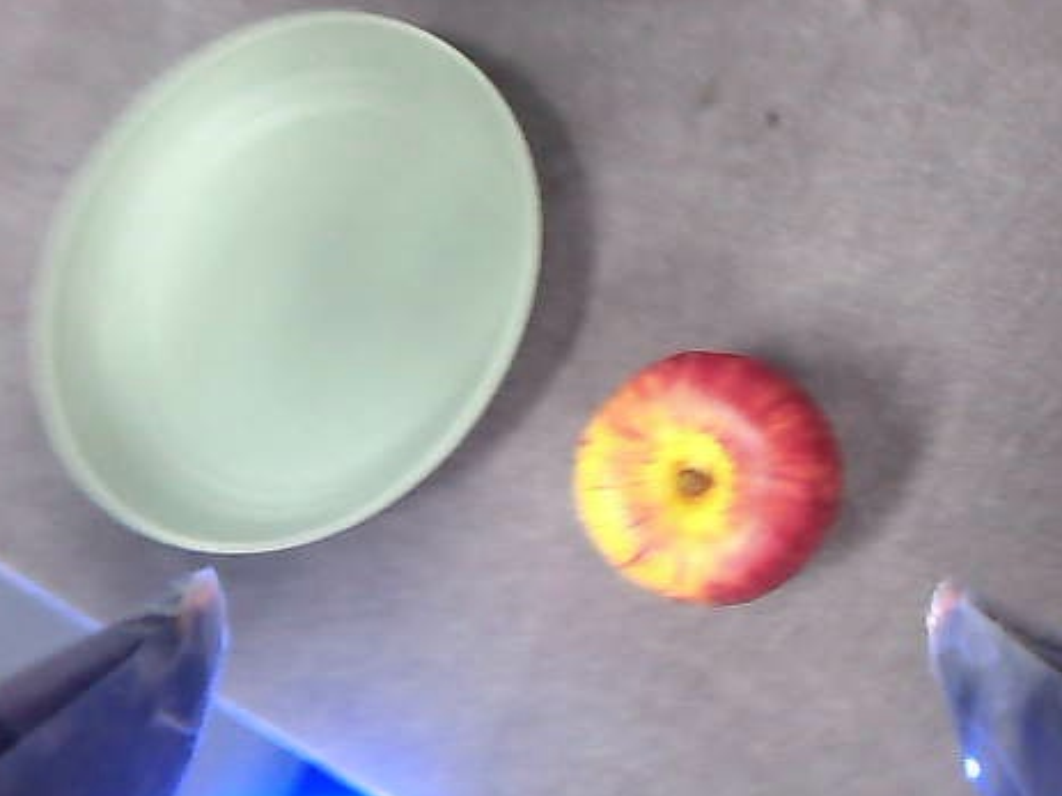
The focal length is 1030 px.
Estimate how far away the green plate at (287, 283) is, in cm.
37.0
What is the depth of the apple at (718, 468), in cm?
26.7
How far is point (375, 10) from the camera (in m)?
0.410
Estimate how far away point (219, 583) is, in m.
0.370
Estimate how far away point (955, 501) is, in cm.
30.2
